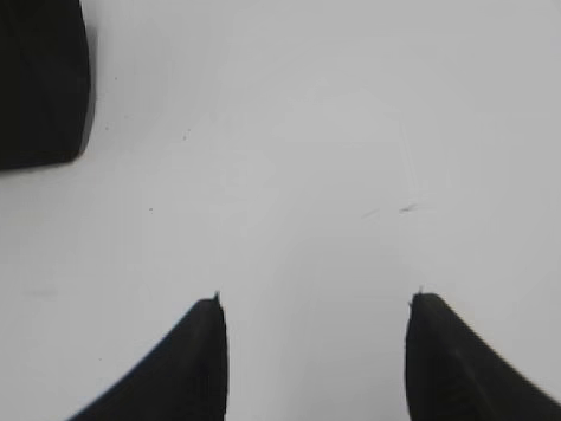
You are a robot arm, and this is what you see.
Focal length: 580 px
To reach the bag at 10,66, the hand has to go left.
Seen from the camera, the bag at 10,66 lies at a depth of 13.3 in.
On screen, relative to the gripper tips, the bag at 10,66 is higher.
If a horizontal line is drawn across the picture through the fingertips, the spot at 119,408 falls below it.
